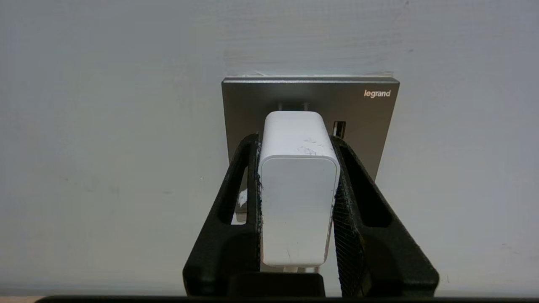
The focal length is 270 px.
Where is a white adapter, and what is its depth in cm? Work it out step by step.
Location: (298, 166)
Edge pixels: (261, 189), (336, 189)
Apparent size = 336 - 261 = 75 px
Physical size ~ 2.8 cm
Depth = focal length * physical size / apparent size = 270 * 2.8 / 75 = 10.1 cm
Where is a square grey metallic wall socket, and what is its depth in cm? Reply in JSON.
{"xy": [352, 100], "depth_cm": 14.6}
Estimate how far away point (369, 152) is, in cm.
16.3
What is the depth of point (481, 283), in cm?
24.6
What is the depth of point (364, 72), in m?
0.150
